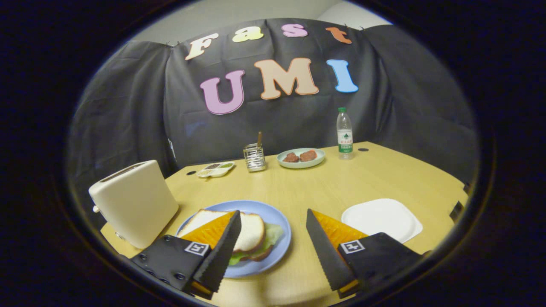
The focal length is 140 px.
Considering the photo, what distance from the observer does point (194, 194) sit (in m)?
0.418

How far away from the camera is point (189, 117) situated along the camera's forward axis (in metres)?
0.804

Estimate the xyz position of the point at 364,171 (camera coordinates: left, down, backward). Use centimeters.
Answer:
(-29.5, 4.9, -40.8)

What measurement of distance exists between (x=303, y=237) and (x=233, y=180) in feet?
1.212

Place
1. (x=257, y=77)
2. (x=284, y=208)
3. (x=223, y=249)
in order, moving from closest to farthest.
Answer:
1. (x=223, y=249)
2. (x=284, y=208)
3. (x=257, y=77)

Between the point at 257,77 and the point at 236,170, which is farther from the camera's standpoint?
the point at 257,77

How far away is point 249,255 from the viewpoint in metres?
0.150

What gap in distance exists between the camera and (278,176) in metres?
0.482

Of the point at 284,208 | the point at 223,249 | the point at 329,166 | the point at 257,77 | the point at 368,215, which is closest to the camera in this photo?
the point at 223,249

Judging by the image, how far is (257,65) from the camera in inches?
27.85

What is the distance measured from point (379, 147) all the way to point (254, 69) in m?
0.927

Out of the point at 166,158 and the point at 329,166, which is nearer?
the point at 329,166

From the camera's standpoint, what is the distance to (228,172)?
58.6cm

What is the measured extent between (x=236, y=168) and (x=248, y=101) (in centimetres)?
48.5

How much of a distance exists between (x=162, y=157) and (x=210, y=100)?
0.557 m

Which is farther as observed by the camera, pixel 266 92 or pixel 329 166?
pixel 266 92

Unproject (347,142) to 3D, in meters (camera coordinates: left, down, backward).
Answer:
(-0.281, -0.075, -0.510)

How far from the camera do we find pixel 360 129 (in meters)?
0.800

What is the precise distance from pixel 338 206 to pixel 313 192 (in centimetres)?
8.7

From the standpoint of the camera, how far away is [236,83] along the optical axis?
751mm

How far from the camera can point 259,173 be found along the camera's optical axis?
53.4 centimetres

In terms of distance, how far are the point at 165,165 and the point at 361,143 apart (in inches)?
51.60

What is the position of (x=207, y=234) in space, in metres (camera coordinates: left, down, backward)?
(0.057, 0.072, -0.089)
